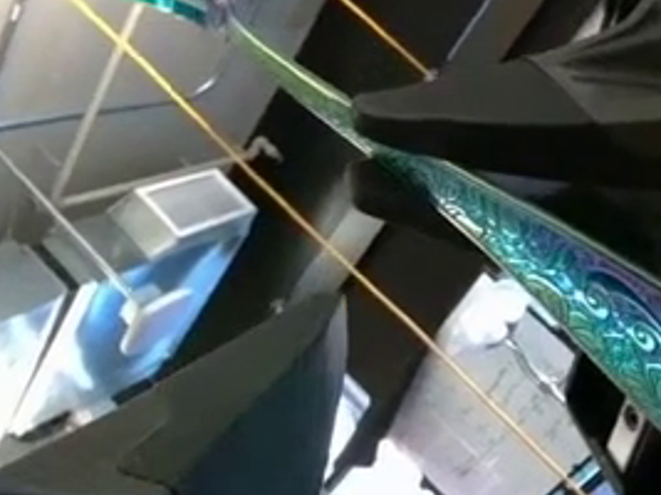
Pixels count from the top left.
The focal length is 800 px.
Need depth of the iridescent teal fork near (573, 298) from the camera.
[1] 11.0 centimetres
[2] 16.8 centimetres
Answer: [1]
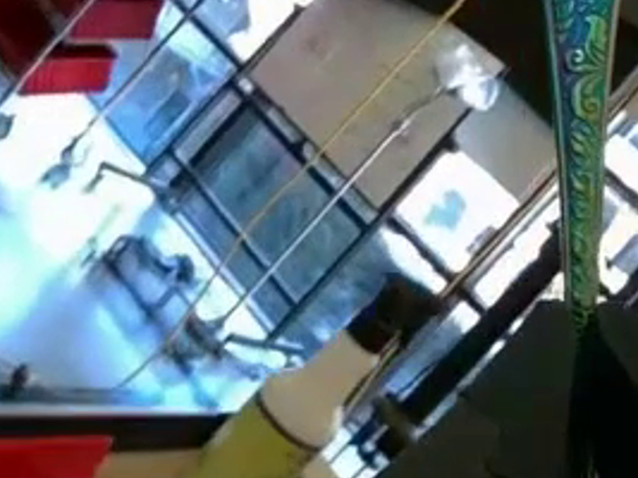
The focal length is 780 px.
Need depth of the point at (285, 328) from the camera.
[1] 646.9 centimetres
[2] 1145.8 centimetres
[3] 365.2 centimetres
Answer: [3]
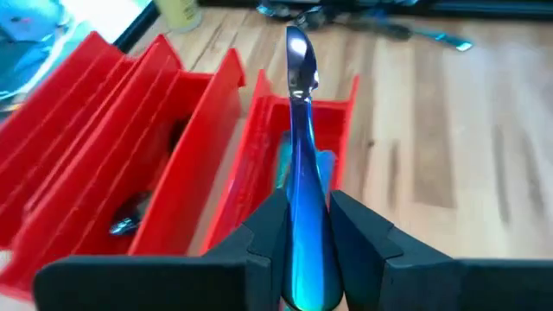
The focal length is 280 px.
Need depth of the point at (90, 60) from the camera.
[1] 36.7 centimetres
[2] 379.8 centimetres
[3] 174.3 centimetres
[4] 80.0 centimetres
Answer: [1]
